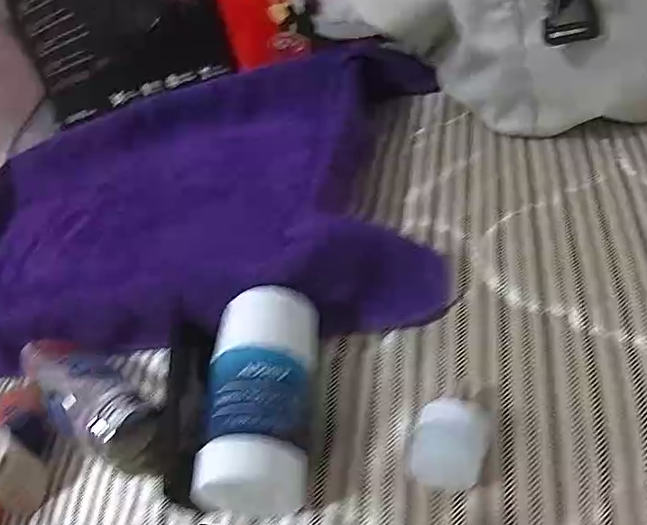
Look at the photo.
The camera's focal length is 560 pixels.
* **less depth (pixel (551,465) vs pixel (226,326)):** Pixel (551,465).
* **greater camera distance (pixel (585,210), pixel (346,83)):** Pixel (346,83).
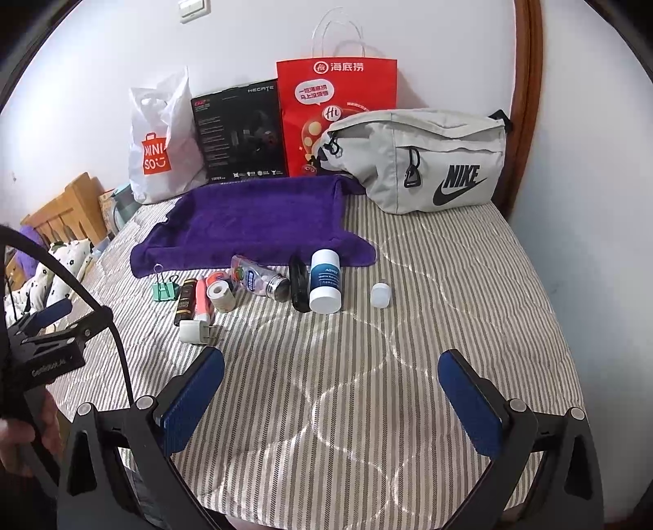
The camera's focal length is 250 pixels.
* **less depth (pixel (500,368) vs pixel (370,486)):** Pixel (370,486).
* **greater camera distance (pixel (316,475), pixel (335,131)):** Pixel (335,131).
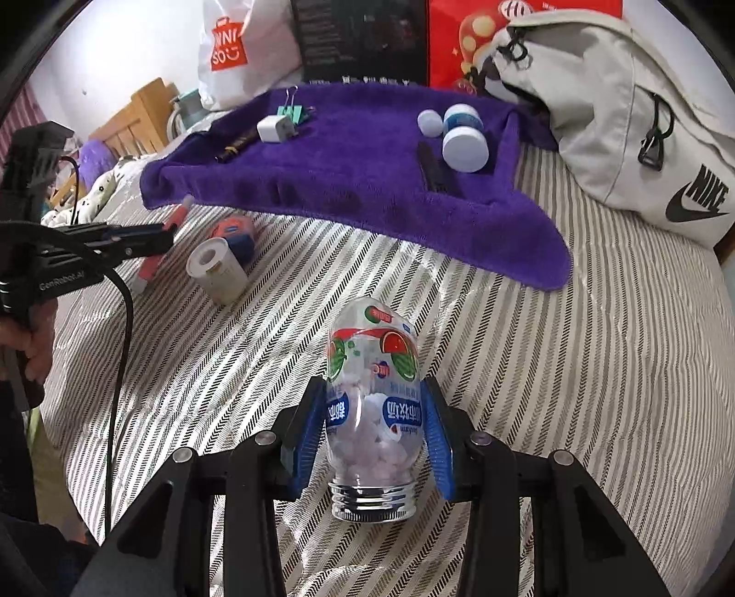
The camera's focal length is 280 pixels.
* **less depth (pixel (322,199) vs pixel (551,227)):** Pixel (551,227).
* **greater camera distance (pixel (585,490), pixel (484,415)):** Pixel (484,415).
